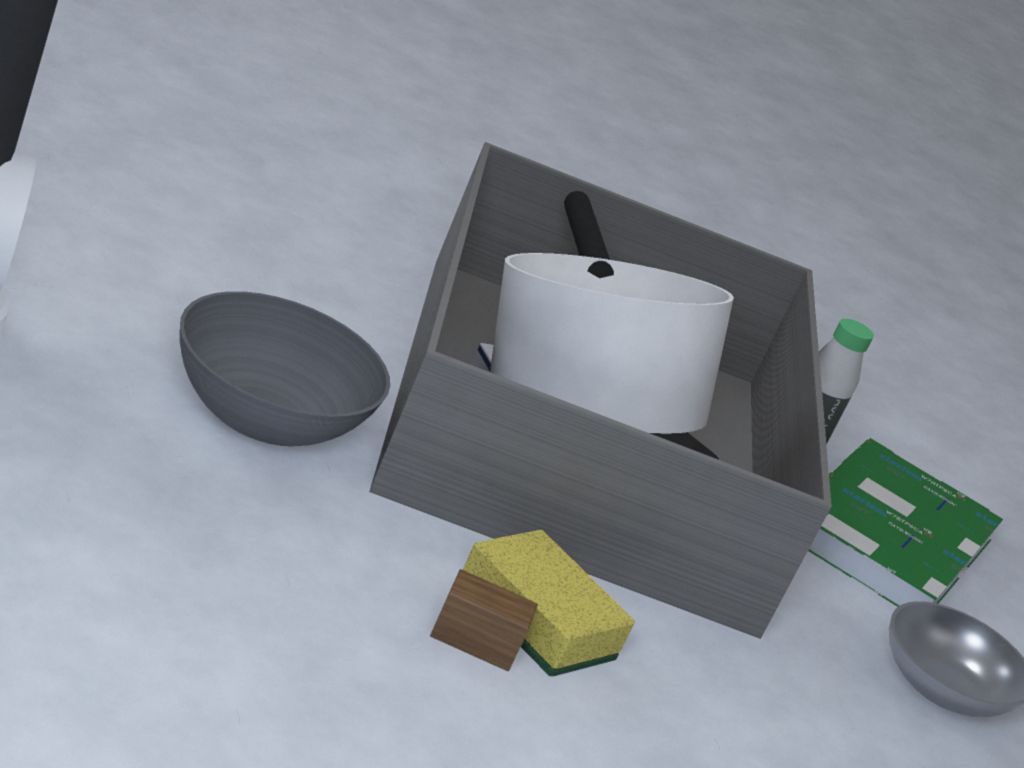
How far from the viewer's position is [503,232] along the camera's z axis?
6.178 feet

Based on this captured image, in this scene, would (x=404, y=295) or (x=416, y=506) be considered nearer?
(x=416, y=506)

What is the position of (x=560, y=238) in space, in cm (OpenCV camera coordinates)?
(4.1, -12.4, 188.1)

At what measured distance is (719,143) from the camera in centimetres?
242.3

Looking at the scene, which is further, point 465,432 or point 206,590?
point 465,432

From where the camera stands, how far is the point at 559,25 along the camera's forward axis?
256.0 cm

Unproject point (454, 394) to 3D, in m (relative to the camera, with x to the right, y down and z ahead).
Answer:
(-0.039, 0.007, 1.511)

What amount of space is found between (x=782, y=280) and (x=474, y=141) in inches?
16.56

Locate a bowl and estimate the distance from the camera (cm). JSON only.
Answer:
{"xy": [956, 660], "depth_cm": 164.4}

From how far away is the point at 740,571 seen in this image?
1556 millimetres

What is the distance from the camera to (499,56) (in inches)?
94.41

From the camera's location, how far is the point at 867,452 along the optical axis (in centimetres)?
184.8

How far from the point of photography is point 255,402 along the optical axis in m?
1.493

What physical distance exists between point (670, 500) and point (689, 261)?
15.54 inches

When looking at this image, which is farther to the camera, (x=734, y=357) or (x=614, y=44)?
(x=614, y=44)

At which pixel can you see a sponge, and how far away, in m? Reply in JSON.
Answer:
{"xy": [562, 598], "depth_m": 1.462}

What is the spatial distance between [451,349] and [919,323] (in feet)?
2.039

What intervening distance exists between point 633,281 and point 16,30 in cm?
52.2

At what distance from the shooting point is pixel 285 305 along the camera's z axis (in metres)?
1.625
